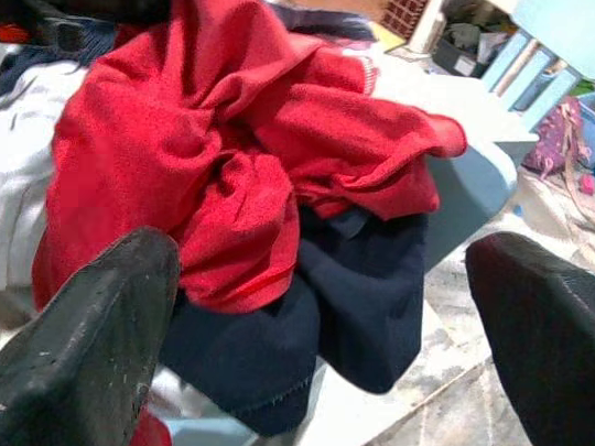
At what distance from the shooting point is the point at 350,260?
25.6 centimetres

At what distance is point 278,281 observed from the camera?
0.734 feet

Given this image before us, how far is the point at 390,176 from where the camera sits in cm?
23.5

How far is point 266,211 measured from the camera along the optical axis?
0.691 ft

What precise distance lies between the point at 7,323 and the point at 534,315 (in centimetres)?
94.0

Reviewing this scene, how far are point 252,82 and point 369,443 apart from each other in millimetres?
783

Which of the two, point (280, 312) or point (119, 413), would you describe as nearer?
point (119, 413)

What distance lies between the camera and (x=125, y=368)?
0.072 metres

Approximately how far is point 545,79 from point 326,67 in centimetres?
100.5

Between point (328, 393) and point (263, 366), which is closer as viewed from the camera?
point (263, 366)

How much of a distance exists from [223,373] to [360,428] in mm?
705

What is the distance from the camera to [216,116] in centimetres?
22.9

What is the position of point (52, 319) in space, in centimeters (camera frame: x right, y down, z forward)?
(-3.4, 1.3, 6.1)

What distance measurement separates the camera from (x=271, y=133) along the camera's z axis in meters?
0.237

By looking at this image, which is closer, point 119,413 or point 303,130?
point 119,413

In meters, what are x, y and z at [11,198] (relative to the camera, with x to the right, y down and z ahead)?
(-0.176, -0.015, 0.270)

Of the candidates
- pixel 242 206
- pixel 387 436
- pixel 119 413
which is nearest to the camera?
pixel 119 413

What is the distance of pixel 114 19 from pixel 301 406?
23.2 cm

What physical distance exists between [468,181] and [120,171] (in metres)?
0.282

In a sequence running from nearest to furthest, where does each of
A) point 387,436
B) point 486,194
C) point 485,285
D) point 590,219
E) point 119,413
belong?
1. point 119,413
2. point 485,285
3. point 486,194
4. point 387,436
5. point 590,219

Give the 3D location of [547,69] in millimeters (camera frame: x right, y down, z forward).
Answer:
(583, -358, 1049)

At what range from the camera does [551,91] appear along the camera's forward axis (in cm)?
102.6

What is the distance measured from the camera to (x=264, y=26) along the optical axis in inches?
9.05
